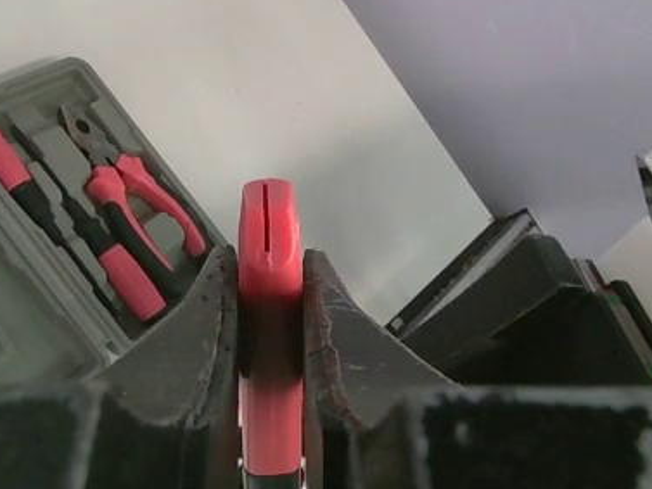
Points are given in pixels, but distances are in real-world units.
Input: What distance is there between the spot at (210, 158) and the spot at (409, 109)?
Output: around 305 millimetres
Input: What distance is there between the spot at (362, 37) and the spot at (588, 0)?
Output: around 246 millimetres
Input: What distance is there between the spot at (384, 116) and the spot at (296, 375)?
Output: around 623 millimetres
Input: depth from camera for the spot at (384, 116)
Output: around 741 millimetres
